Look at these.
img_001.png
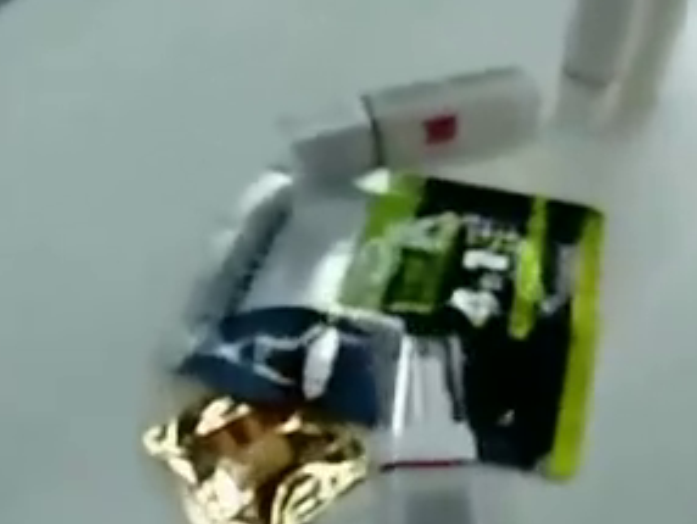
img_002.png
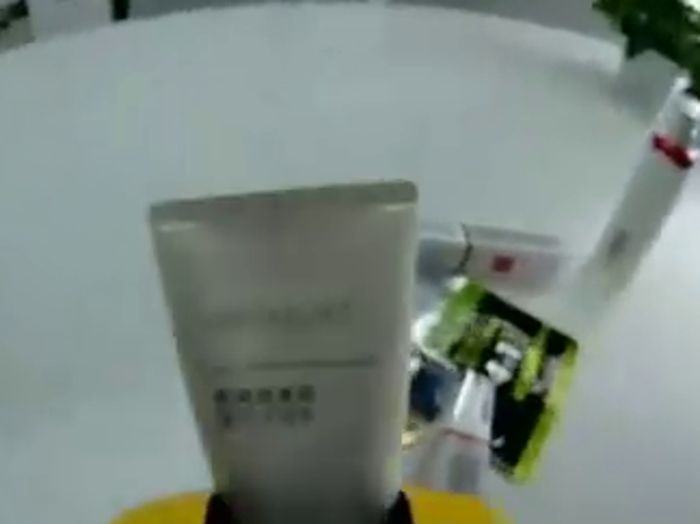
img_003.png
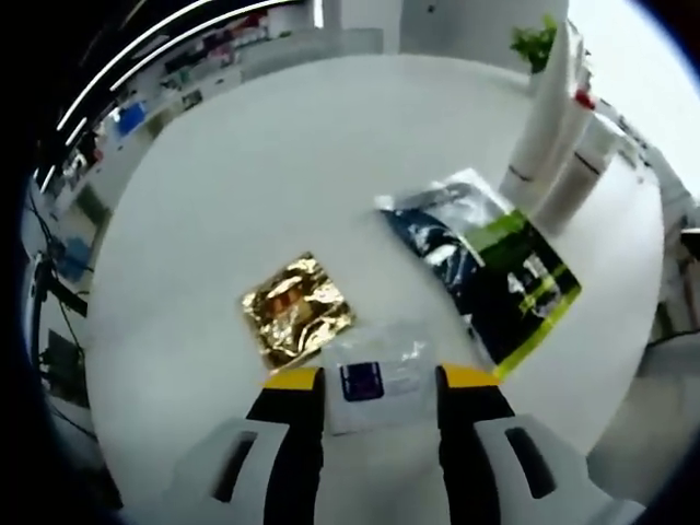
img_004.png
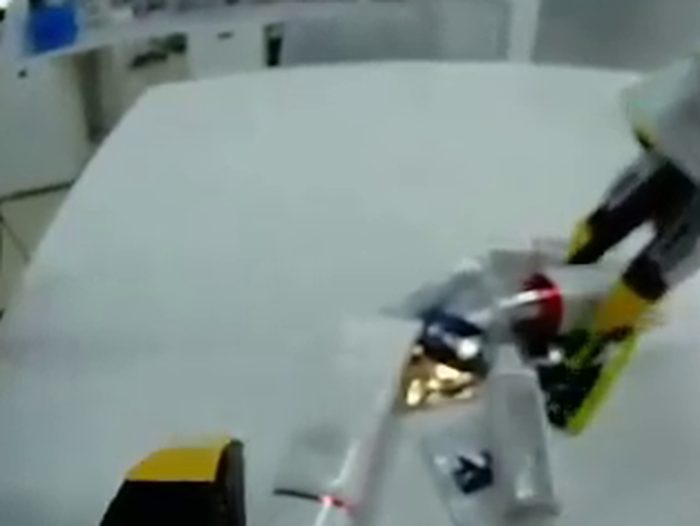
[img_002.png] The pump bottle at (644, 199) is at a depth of 308 millimeters.
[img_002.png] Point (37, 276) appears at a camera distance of 273 millimeters.
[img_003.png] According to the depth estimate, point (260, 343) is 131 millimeters from the camera.
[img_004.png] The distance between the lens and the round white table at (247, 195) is 520 millimeters.
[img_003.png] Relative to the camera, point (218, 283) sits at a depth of 152 millimeters.
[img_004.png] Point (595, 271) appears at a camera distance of 314 millimeters.
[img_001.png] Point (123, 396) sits 190 millimeters from the camera.
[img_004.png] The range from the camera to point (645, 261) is 261 millimeters.
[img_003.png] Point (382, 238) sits 169 millimeters from the camera.
